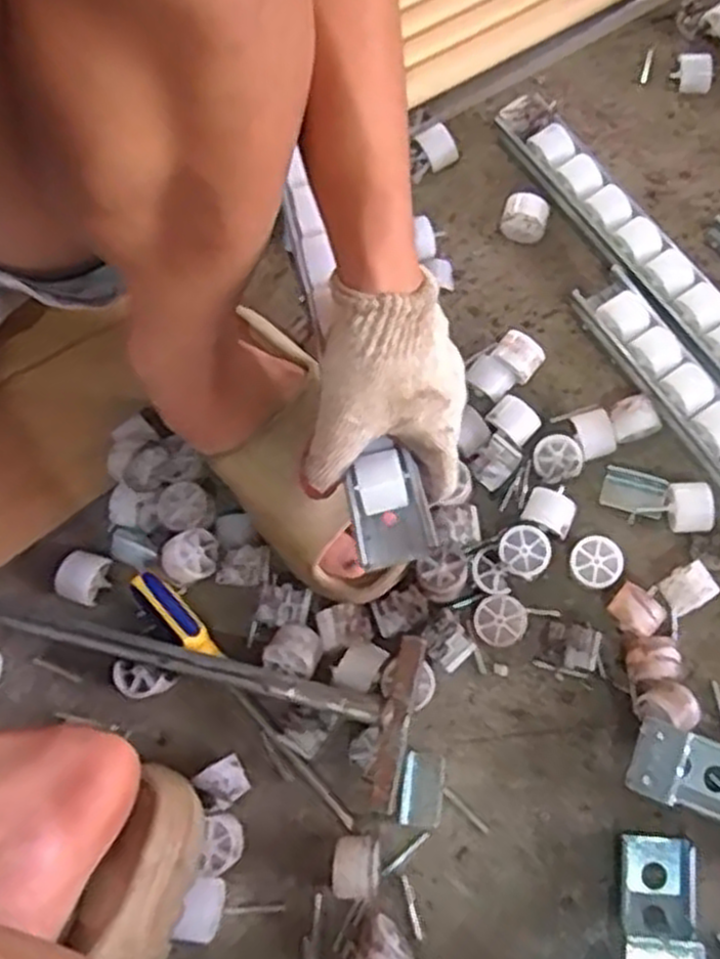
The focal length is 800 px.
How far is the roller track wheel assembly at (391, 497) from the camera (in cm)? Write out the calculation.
Endpoints: (375, 439), (407, 564)
True size ~ 7.5 cm
Size in pixels = sqrt((407 - 375)**2 + (564 - 439)**2) = 129 px
Depth = focal length * true size / size in pixels = 800 * 7.5 / 129 = 46.5 cm
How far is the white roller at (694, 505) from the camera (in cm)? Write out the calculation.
Endpoints: (690, 481), (690, 534)
True size ~ 3.7 cm
Size in pixels = 534 - 481 = 53 px
Depth = focal length * true size / size in pixels = 800 * 3.7 / 53 = 55.8 cm
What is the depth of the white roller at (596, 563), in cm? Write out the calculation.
Endpoints: (596, 534), (596, 591)
True size ~ 4.0 cm
Size in pixels = 591 - 534 = 57 px
Depth = focal length * true size / size in pixels = 800 * 4.0 / 57 = 56.1 cm
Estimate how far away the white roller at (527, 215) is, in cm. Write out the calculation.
Endpoints: (524, 191), (524, 245)
True size ~ 4.3 cm
Size in pixels = 245 - 191 = 54 px
Depth = focal length * true size / size in pixels = 800 * 4.3 / 54 = 63.7 cm
